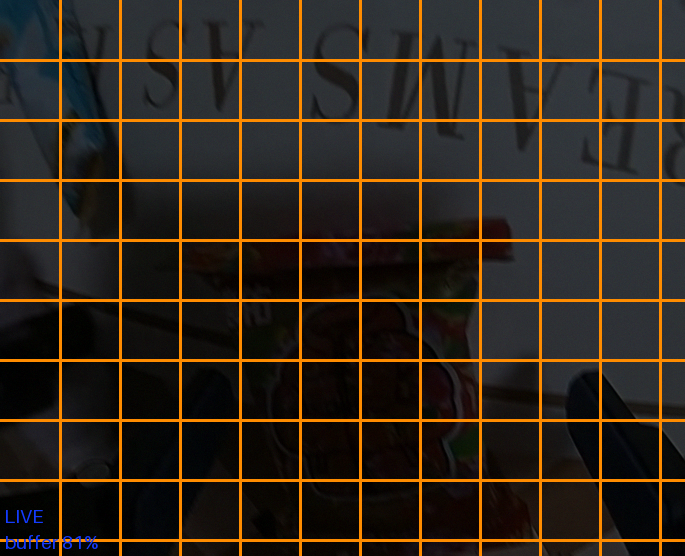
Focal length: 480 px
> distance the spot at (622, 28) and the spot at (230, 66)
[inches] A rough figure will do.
5 in
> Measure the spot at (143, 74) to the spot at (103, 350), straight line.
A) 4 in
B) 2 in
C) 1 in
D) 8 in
A
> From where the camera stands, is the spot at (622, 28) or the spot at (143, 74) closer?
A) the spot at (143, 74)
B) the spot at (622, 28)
B
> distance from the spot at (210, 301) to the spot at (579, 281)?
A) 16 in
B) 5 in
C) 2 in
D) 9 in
B
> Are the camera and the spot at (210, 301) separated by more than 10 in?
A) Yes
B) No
B
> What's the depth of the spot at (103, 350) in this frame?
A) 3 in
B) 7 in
B
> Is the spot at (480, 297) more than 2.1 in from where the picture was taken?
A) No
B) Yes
B
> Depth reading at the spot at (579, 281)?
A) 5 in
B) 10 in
A
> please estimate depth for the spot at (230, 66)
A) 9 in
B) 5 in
B
